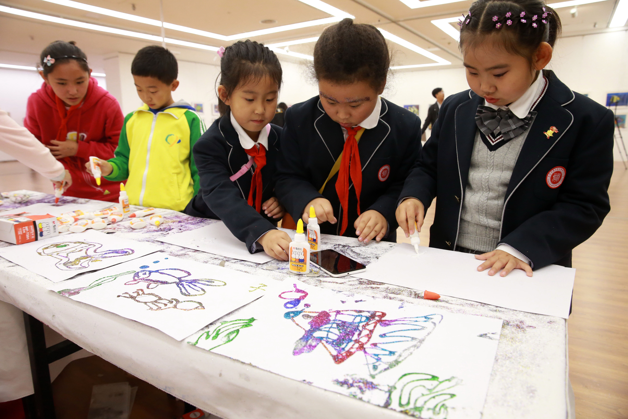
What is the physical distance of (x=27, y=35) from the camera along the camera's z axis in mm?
6395

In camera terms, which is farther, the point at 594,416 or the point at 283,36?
the point at 283,36

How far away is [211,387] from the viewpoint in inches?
21.4

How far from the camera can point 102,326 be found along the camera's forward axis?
66 cm

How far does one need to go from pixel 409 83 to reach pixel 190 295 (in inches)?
435

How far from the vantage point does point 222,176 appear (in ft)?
3.85

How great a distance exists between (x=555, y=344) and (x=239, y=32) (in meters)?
7.18

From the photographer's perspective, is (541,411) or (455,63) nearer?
(541,411)

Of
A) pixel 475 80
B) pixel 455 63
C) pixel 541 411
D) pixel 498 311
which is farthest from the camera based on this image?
pixel 455 63

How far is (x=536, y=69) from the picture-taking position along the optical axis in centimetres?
87

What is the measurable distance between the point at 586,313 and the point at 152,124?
232cm

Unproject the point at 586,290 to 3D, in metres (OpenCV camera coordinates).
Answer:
(1.60, 0.48, 2.24)

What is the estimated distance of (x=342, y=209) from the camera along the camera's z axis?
1.23 meters

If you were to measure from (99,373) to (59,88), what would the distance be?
129cm

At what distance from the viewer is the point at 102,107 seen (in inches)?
75.7

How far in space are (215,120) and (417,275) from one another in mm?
861

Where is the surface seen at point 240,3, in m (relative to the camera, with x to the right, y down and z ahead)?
(-0.97, -2.73, 5.05)

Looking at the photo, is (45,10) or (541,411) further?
(45,10)

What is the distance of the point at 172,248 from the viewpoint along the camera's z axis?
1.05m

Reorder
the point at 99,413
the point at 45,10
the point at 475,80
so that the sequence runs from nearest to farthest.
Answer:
the point at 475,80, the point at 99,413, the point at 45,10

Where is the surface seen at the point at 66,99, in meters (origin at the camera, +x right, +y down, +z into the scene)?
(-1.19, -0.53, 1.83)

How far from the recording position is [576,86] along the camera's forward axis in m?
7.95

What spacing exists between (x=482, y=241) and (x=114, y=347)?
2.99 feet
